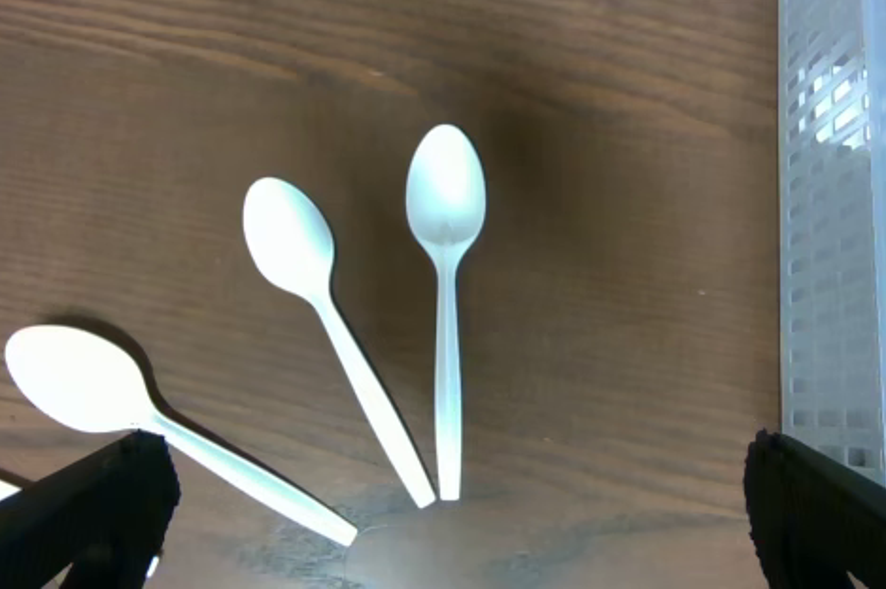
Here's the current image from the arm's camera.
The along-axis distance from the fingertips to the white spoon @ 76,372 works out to 14.4 centimetres.
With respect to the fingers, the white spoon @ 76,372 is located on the left.
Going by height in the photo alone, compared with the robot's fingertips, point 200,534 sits lower.
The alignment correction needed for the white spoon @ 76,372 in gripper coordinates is 16.4 centimetres left and 9.3 centimetres down.
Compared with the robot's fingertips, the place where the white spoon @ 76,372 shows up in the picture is higher.
